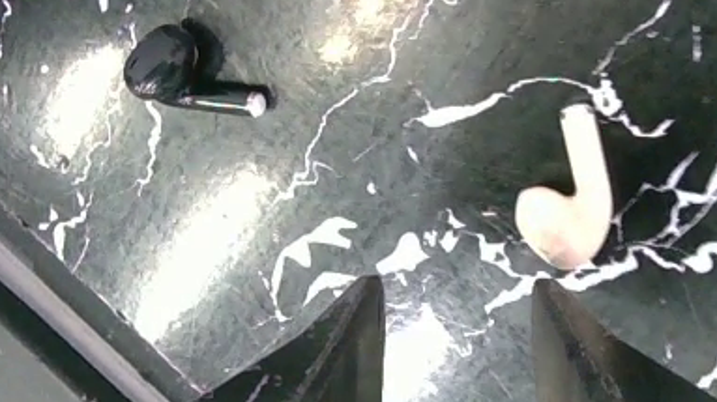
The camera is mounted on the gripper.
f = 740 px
Q1. Report the distance the loose earbud seen at <573, 204> lies ahead of the fingertips along the gripper's heading. (Unit: mm)
A1. 13

Q2. What's the horizontal offset of the loose earbud seen at <573, 204> from the tool tip in this view, in mm?
A2. 25 right

